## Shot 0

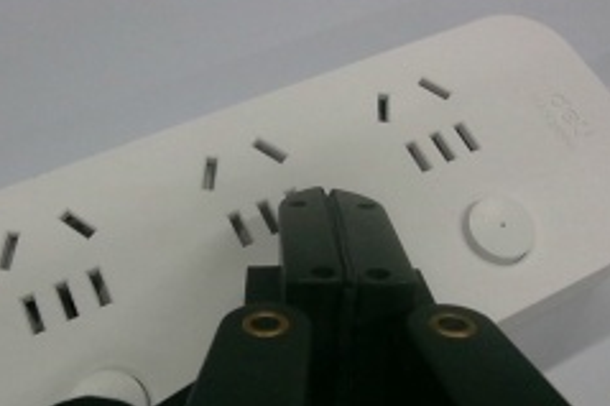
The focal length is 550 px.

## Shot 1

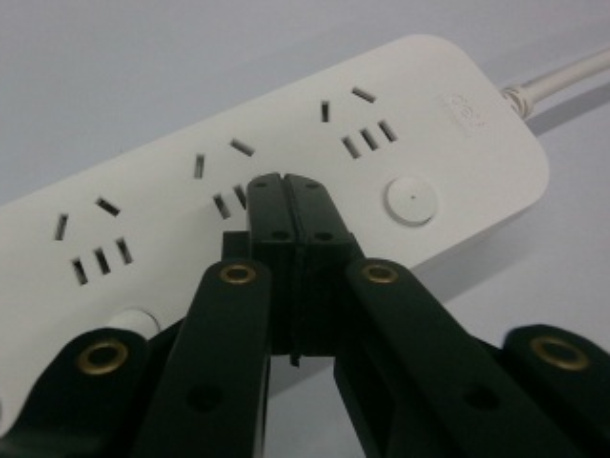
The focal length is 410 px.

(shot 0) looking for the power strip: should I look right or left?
left
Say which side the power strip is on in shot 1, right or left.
right
